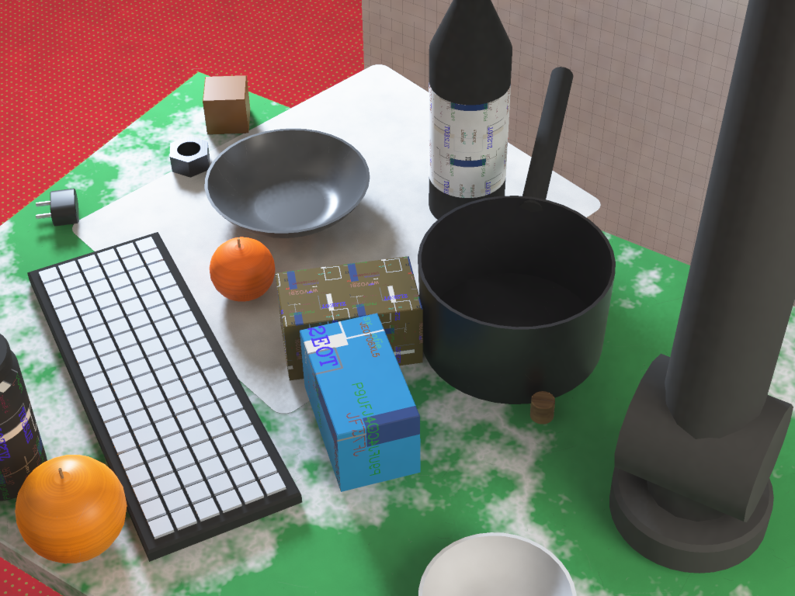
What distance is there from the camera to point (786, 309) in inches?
36.78

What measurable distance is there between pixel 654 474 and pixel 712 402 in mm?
84

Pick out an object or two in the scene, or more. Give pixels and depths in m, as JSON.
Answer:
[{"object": "box", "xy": [360, 402], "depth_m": 1.102}, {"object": "plug", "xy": [61, 207], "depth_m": 1.357}]

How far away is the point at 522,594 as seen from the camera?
105.1 cm

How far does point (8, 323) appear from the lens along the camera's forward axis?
127.4 centimetres

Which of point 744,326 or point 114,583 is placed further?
point 114,583

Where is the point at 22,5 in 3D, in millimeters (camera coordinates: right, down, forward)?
(-794, -622, 2926)

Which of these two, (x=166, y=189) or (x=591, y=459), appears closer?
(x=591, y=459)

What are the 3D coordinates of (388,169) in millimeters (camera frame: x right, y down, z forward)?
(-9, -133, 1427)

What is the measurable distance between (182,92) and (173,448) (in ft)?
1.728

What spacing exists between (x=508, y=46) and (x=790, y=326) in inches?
14.22

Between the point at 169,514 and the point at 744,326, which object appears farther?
the point at 169,514

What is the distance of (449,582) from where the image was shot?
3.453 ft

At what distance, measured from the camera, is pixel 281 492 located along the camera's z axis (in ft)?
3.646

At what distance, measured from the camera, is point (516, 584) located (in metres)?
1.057

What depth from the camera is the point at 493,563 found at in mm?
1065

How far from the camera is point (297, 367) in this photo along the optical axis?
1206 mm

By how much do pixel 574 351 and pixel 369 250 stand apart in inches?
10.35
